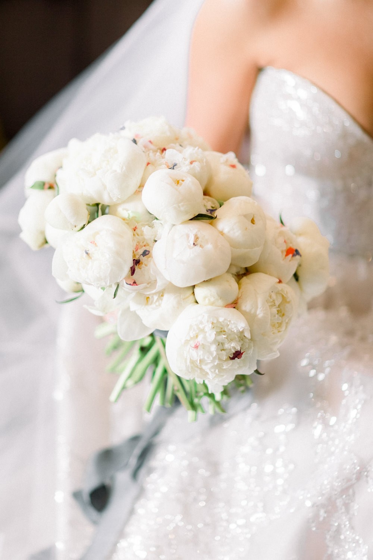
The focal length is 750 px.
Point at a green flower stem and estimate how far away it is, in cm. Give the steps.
Location: (174, 378)
Edge pixels: (155, 337), (189, 410)
Size in pixels = sqrt((189 - 155)**2 + (410 - 337)**2) = 81 px
Actual size ~ 9.6 cm
Distance = focal length * actual size / size in pixels = 750 * 9.6 / 81 = 88.9 cm
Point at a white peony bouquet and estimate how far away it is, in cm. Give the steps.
Location: (173, 258)
Edge pixels: (55, 151), (276, 355)
Size in pixels = sqrt((276 - 55)**2 + (355 - 151)**2) = 301 px
Actual size ~ 28.5 cm
Distance = focal length * actual size / size in pixels = 750 * 28.5 / 301 = 71.0 cm
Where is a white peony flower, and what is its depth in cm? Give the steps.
Location: (210, 346)
Edge pixels: (169, 333), (256, 358)
Size in pixels = sqrt((256 - 169)**2 + (358 - 333)**2) = 91 px
Actual size ~ 8.2 cm
Distance = focal length * actual size / size in pixels = 750 * 8.2 / 91 = 67.6 cm
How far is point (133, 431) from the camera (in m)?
1.067
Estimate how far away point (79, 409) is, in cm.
104.9
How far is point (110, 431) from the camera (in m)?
1.071
